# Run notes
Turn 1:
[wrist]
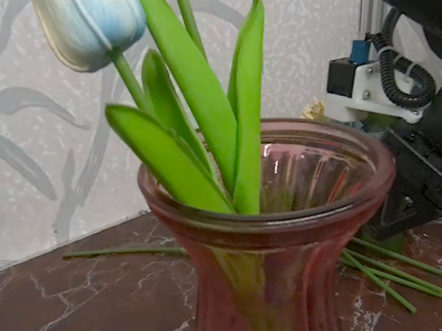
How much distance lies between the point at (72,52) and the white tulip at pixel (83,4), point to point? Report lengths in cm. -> 1.5 centimeters
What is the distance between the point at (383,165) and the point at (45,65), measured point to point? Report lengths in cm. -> 47.5 centimeters
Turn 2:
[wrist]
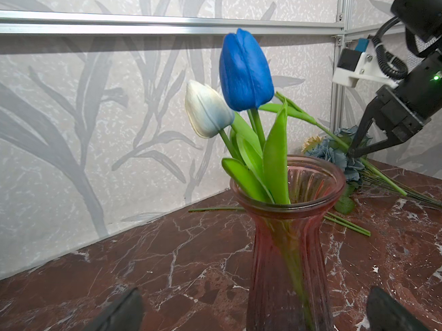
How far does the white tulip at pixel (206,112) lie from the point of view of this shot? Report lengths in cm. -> 18.1 centimeters
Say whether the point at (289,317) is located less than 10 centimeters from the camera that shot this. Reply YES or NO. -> NO
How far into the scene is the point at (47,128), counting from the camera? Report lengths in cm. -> 48.2 centimeters
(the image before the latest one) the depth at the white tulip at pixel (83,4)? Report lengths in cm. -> 15.7 centimeters
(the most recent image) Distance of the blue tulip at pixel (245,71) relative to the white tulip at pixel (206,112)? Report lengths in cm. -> 6.5 centimeters
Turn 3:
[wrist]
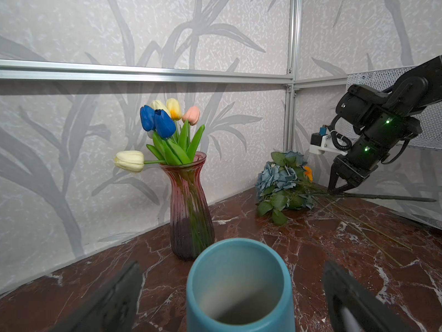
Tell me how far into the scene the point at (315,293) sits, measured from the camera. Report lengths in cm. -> 33.1 centimeters
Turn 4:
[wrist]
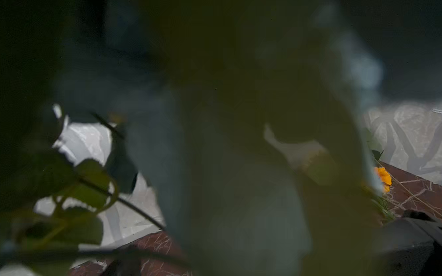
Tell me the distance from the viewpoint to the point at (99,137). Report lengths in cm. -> 46.1 centimeters
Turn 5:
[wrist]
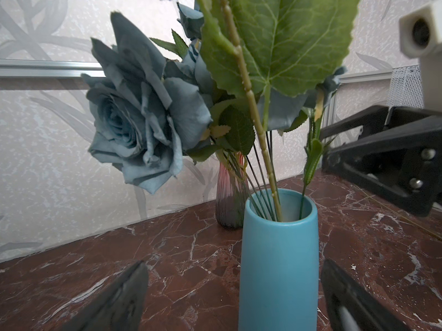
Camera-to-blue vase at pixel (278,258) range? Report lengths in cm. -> 15.6 centimeters
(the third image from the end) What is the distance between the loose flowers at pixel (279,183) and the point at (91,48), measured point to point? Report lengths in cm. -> 55.1 centimeters
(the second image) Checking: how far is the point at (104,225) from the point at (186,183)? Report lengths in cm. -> 20.6 centimeters
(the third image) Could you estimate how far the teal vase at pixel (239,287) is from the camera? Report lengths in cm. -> 16.5 centimeters
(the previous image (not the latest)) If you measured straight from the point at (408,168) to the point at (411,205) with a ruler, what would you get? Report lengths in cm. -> 21.8 centimeters
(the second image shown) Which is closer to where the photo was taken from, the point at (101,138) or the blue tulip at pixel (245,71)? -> the blue tulip at pixel (245,71)
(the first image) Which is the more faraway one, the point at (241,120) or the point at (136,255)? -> the point at (136,255)
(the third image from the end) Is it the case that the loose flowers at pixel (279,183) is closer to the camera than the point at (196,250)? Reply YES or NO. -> NO
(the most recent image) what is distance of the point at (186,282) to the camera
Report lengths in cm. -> 36.7 centimeters
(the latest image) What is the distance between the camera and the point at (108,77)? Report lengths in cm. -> 10.0 centimeters
